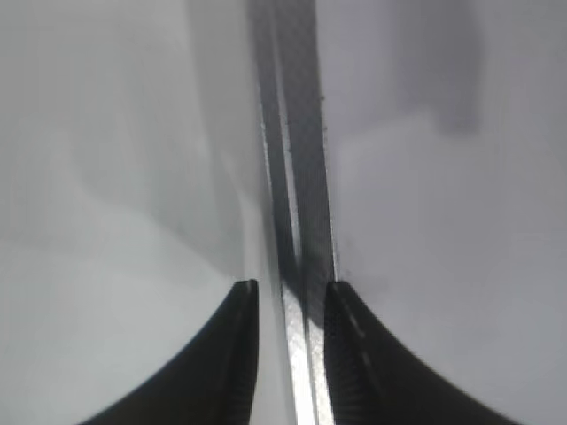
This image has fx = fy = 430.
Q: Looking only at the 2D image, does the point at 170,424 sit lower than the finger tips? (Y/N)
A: Y
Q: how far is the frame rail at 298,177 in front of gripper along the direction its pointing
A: 1.9 centimeters
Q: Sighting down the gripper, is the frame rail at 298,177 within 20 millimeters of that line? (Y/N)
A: N
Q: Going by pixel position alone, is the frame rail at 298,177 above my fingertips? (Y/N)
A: Y
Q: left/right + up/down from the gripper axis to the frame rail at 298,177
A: right 0.1 centimeters, up 3.7 centimeters
